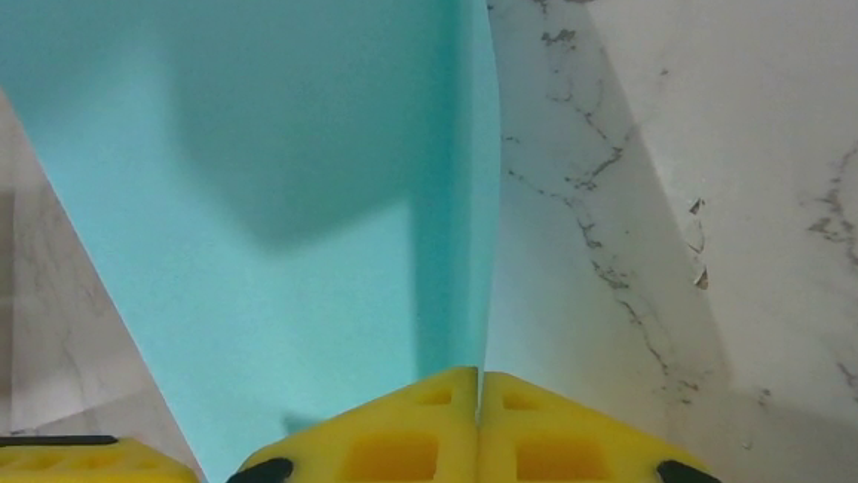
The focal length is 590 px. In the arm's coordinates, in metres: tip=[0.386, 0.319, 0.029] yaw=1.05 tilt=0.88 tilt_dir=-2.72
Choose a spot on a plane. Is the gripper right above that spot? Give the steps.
Plane: pixel (267, 156)
Spot straight below the gripper: (534, 382)
Offset right in the picture ≈ -0.044 m
Offset up in the picture ≈ 0.040 m
Picture right, in the arm's axes = (cos(yaw), sin(yaw)) = (cos(1.05), sin(1.05)) = (0.498, 0.867)
Picture up, in the arm's axes = (-sin(yaw), cos(yaw)) = (-0.867, 0.498)
Move = offset right · picture right + offset up · picture up = -0.044 · (0.498, 0.867) + 0.040 · (-0.867, 0.498) = (-0.057, -0.018) m
New position = tip + move = (0.386, 0.319) + (-0.057, -0.018) = (0.329, 0.301) m
Length of the move = √((-0.057)² + (-0.018)²) = 0.060 m
Lined up (within 0.02 m)? 0.060 ≥ 0.02, so no
